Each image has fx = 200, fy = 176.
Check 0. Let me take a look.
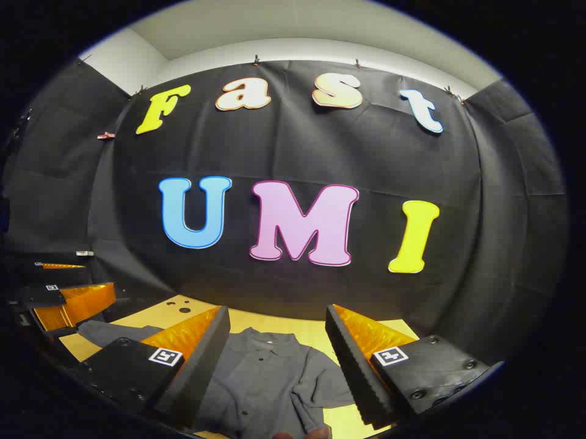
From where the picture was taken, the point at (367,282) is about 674 millimetres away.
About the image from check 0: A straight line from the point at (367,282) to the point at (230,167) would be 700 millimetres long.
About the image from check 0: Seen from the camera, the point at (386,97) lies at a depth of 627 millimetres.
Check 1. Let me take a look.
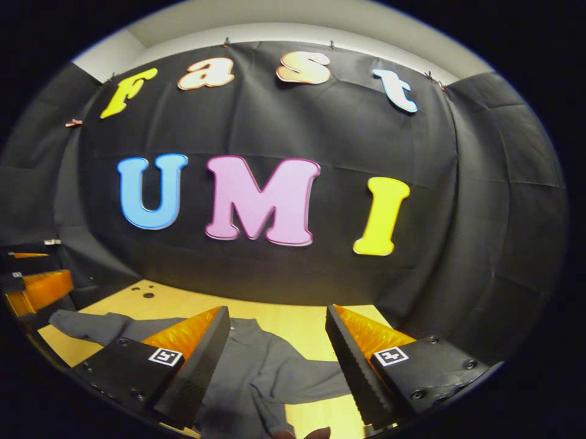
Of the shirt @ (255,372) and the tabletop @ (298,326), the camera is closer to the shirt.
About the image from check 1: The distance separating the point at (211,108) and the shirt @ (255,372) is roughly 931 millimetres.
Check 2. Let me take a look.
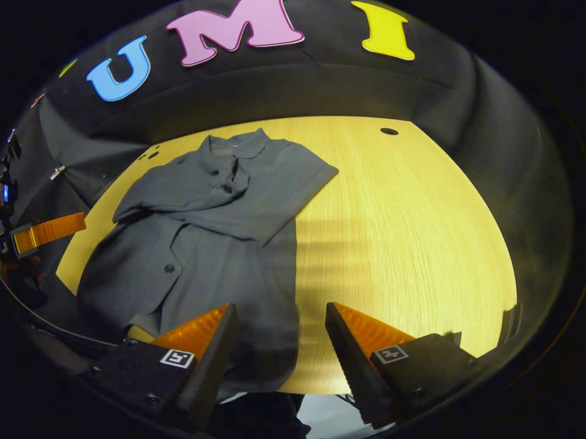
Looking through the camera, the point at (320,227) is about 281 millimetres away.
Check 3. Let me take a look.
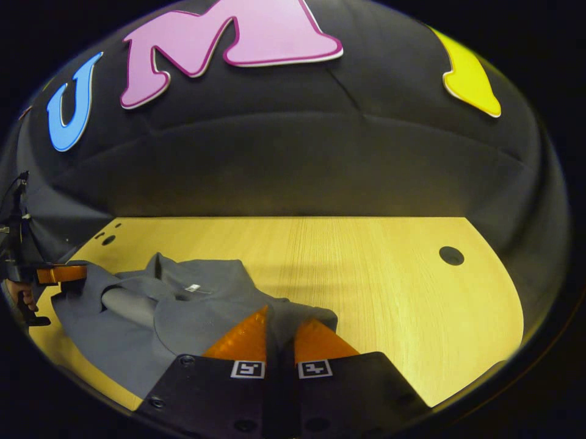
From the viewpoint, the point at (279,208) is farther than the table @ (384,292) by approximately 160 millimetres.
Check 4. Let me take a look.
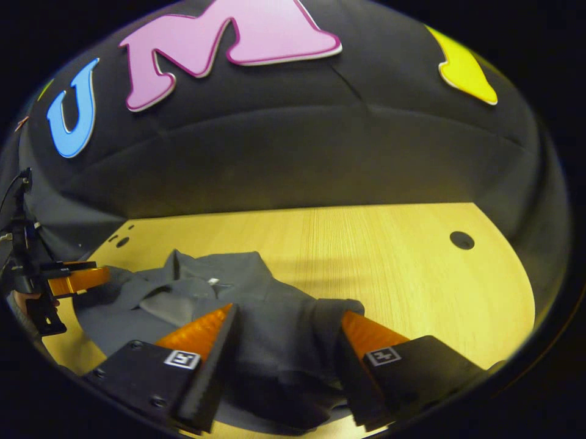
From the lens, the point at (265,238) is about 364 millimetres away.
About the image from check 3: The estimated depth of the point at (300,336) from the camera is 97 millimetres.
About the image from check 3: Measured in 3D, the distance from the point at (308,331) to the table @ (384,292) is 178 millimetres.
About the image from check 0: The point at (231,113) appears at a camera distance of 662 millimetres.
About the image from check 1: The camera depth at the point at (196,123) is 560 millimetres.
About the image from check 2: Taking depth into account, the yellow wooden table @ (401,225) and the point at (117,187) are 842 millimetres apart.
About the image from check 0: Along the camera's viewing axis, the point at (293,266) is 683 millimetres out.
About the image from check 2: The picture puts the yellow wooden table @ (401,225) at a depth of 264 millimetres.
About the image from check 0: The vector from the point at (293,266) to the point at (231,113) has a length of 724 millimetres.
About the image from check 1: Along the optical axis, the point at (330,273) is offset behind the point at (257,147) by 103 millimetres.
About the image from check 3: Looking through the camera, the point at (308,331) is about 104 millimetres away.
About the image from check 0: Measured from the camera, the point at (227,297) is 764 millimetres away.
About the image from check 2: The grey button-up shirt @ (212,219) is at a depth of 284 millimetres.
